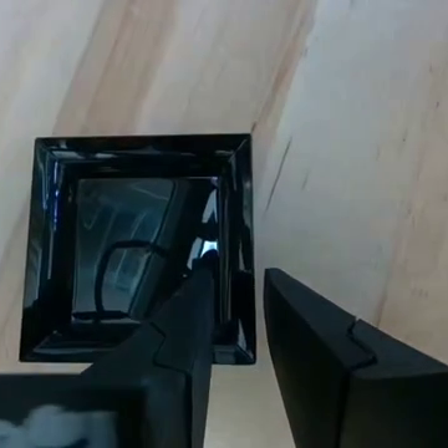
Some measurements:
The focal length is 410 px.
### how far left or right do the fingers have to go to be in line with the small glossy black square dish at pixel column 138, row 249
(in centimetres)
Left: 3.0 centimetres

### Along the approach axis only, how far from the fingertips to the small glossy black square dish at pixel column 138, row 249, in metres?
0.011 metres

